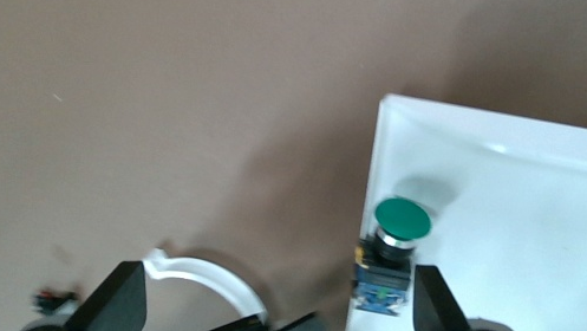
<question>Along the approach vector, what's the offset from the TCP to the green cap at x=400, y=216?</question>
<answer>Roughly 13.4 centimeters.</answer>
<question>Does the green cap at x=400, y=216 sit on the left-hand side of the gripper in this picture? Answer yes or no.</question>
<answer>no</answer>
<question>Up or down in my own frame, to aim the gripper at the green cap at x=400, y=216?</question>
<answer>Down.</answer>
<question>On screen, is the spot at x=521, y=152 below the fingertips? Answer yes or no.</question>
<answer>No.</answer>
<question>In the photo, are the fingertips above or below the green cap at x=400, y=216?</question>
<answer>Below.</answer>
